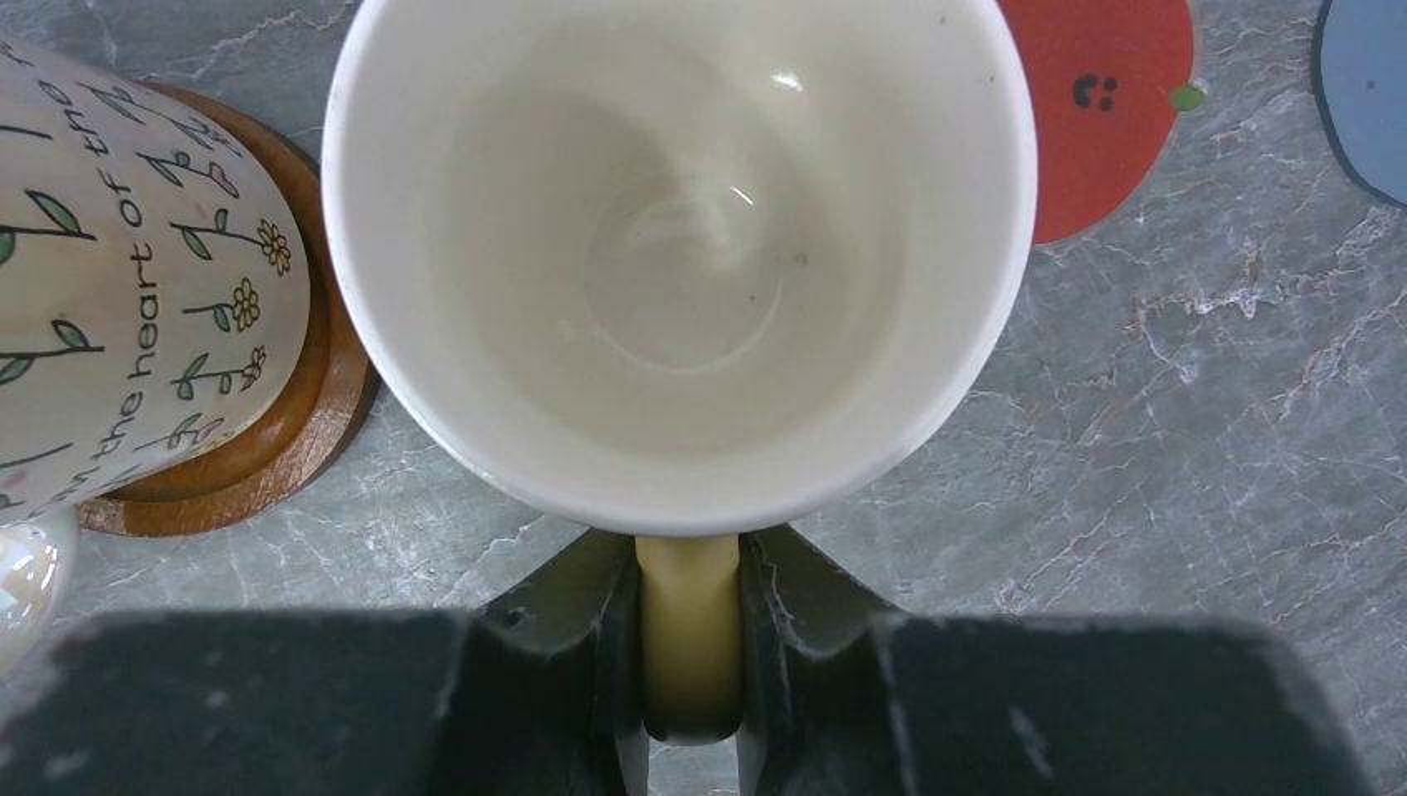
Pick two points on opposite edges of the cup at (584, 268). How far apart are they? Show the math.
Real size: about 7.9 cm
Opposite edges: (337, 268), (1022, 268)
Size in the image = 1022 - 337 = 685 px
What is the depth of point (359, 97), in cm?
7.9
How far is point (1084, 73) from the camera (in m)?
0.190
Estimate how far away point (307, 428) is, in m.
0.176
